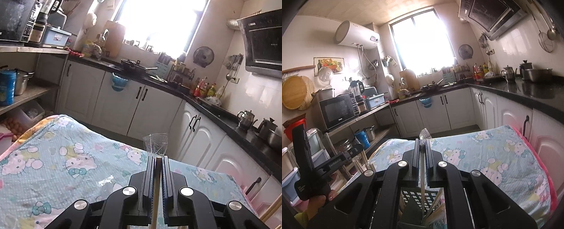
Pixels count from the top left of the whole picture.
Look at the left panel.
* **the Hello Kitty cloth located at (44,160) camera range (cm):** 32
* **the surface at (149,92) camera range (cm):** 153
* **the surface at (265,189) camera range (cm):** 40
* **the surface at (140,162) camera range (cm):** 48
